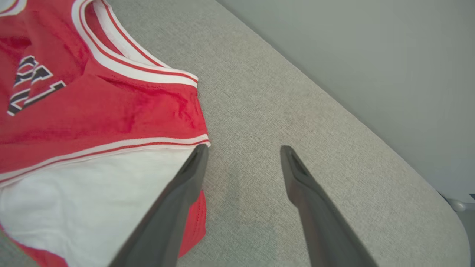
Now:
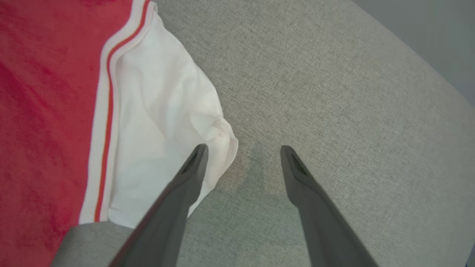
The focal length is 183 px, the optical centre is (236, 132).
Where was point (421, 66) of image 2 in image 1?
[401, 168]
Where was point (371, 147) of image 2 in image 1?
[366, 227]
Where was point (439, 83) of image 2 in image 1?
[416, 182]
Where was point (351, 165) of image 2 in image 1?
hidden
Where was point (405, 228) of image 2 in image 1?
out of view
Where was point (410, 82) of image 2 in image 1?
[393, 179]
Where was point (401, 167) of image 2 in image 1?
[389, 246]
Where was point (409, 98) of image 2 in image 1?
[393, 191]
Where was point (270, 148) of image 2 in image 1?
[295, 219]
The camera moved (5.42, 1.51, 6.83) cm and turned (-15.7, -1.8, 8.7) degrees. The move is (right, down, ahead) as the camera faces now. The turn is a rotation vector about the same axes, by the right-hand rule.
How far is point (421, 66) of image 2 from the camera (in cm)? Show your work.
Match in image 1: (401, 168)
Lens distortion: too large to triangulate
Depth by eye: about 19.2 cm
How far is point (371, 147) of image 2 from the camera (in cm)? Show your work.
Match in image 1: (366, 227)
Lens distortion: small
Corrected for the turn = (366, 227) rotated by (15.7, 1.8, -8.7) degrees = (372, 152)
Disparity in y = 152 - 147 = 5 px, too small to triangulate
Depth by eye: about 16.7 cm
